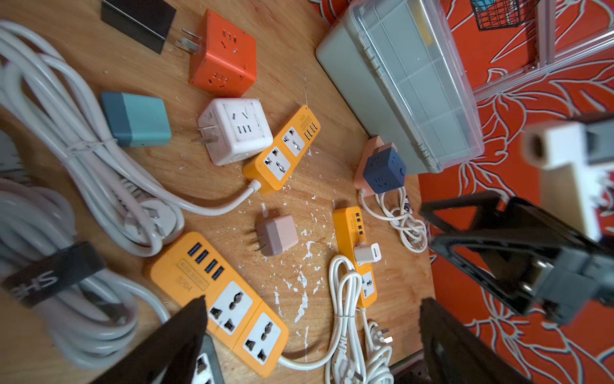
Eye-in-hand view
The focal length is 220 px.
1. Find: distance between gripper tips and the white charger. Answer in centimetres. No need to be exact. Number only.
27
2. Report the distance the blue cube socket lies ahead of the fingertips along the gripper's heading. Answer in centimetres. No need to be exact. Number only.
31
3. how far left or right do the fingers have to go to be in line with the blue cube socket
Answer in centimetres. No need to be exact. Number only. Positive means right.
+14
